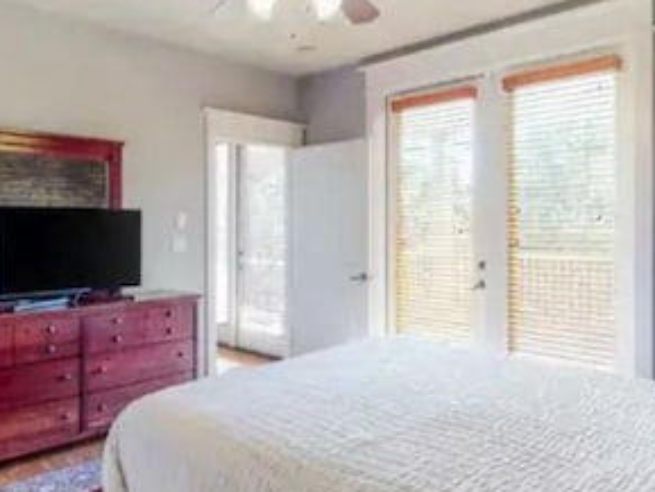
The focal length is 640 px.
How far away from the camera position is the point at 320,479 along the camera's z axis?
1.45 metres

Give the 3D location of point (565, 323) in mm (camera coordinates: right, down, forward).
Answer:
(1369, 441, 3842)

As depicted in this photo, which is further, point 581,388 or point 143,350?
point 143,350

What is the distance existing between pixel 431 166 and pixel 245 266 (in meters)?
2.51

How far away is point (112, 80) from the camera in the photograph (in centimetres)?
407

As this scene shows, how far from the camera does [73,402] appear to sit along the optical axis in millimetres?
3475

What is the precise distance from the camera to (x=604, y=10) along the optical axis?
3.57m

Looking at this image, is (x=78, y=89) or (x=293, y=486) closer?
(x=293, y=486)

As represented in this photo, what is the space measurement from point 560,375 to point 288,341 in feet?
10.7

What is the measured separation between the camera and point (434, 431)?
68.2 inches

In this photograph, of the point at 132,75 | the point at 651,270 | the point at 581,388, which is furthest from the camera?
the point at 132,75

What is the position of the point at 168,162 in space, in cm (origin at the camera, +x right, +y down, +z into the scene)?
(-112, -59, 440)

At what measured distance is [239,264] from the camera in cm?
636

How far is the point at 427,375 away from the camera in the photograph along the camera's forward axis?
2323 millimetres

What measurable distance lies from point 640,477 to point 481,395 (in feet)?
2.09

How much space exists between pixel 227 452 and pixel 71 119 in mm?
2912

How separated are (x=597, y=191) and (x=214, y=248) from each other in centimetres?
259

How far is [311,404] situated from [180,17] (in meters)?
2.82

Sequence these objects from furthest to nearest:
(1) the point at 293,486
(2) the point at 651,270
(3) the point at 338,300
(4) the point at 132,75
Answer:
(3) the point at 338,300, (4) the point at 132,75, (2) the point at 651,270, (1) the point at 293,486

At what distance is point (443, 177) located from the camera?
4.42 meters

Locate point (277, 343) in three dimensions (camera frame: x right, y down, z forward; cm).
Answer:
(-48, 89, 596)

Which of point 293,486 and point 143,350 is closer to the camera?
point 293,486

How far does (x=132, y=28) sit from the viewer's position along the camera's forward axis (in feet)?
13.3
